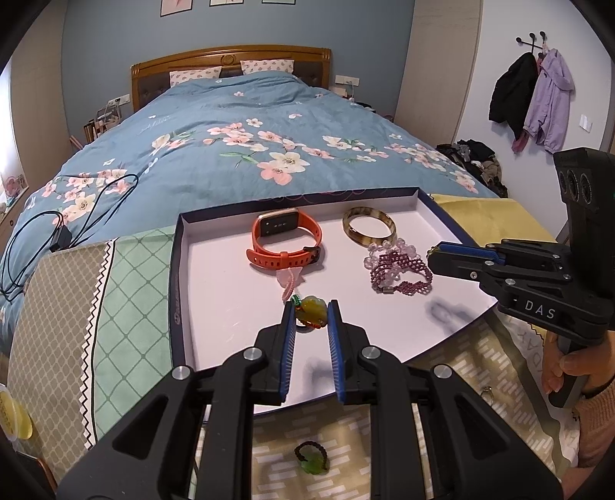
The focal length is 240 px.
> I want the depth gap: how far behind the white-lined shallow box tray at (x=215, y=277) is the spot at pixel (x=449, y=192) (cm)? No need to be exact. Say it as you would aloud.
thirty-six centimetres
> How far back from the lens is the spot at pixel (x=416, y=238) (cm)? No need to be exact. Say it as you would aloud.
twenty-six centimetres
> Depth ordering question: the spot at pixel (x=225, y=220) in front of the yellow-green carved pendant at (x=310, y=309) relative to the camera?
no
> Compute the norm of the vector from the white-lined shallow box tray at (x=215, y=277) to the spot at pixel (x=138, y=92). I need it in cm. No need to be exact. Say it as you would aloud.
two hundred twenty-six centimetres
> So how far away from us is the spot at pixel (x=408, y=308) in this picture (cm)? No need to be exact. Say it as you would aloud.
nineteen centimetres
